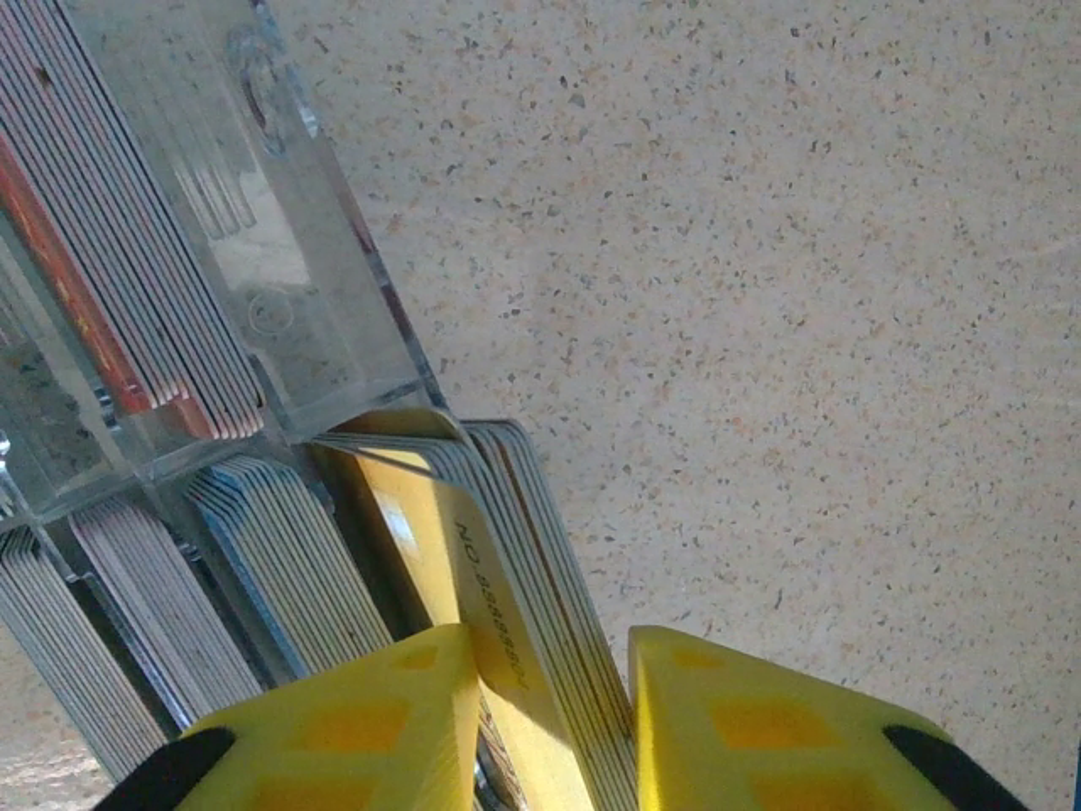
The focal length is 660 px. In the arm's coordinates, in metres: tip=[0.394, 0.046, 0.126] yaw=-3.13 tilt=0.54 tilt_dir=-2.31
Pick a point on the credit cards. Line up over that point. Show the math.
Credit cards: pixel (490, 575)
Where the gripper would land: (552, 658)
Error right in the picture: about -0.011 m
Error up in the picture: about 0.015 m
Picture right, in the arm's axes = (cos(yaw), sin(yaw)) = (cos(-3.13), sin(-3.13)) = (-1.000, -0.012)
Picture up, in the arm's axes = (-sin(yaw), cos(yaw)) = (0.012, -1.000)
Move = error right * picture right + error up * picture up = -0.011 * (-1.000, -0.012) + 0.015 * (0.012, -1.000) = (0.011, -0.015) m
Goal = tip + move = (0.394, 0.046) + (0.011, -0.015) = (0.405, 0.031) m
Length of the move = sqrt(0.011^2 + (-0.015)^2) = 0.019 m
Lined up before the move (within 0.02 m)? 0.019 < 0.02, so yes
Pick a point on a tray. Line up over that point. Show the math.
Tray: pixel (287, 220)
Where the gripper would land: (552, 658)
Error right in the picture: about -0.031 m
Error up in the picture: about 0.081 m
Picture right, in the arm's axes = (cos(yaw), sin(yaw)) = (cos(-3.13), sin(-3.13)) = (-1.000, -0.012)
Picture up, in the arm's axes = (-sin(yaw), cos(yaw)) = (0.012, -1.000)
Move = error right * picture right + error up * picture up = -0.031 * (-1.000, -0.012) + 0.081 * (0.012, -1.000) = (0.032, -0.081) m
Goal = tip + move = (0.394, 0.046) + (0.032, -0.081) = (0.426, -0.035) m
Length of the move = sqrt(0.032^2 + (-0.081)^2) = 0.087 m
Lined up before the move (within 0.02 m)? 0.087 >= 0.02, so no
